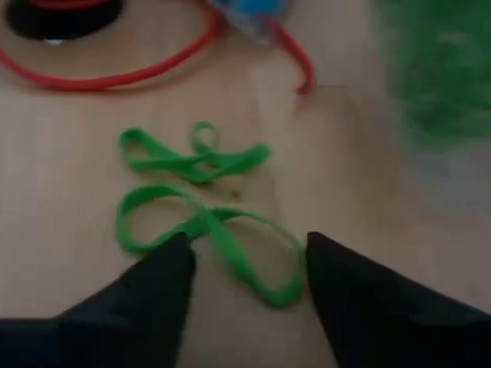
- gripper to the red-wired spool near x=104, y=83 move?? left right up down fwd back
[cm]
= left: 6.2, then up: 4.9, then forward: 5.9
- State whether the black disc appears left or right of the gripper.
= left
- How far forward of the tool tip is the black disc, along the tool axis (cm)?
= 9.6
